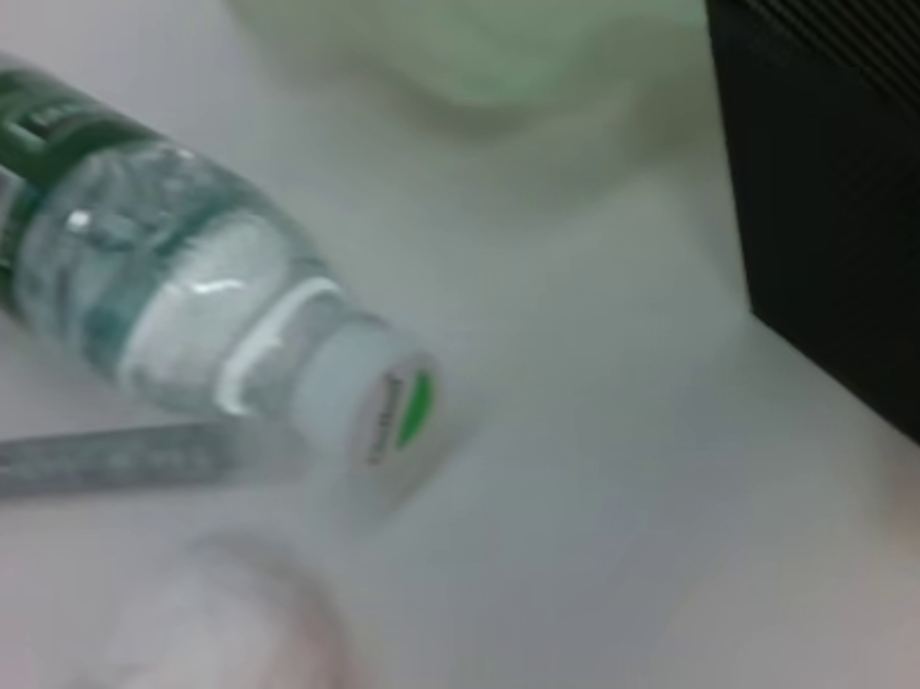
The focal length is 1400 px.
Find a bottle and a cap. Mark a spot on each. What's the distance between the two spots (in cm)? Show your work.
Bottle: pixel (105, 234), depth ≈ 32.8 cm
Cap: pixel (366, 384), depth ≈ 30.4 cm
Difference in the image plane ≈ 7.3 cm
Depth difference = 32.8 - 30.4 = 2.4 cm
Total distance = √(difference in the image plane² + depth difference²) = √(7.3² + 2.4²) = 7.7 cm
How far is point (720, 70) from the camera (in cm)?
27.2
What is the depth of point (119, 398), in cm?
37.0
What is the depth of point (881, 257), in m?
0.27
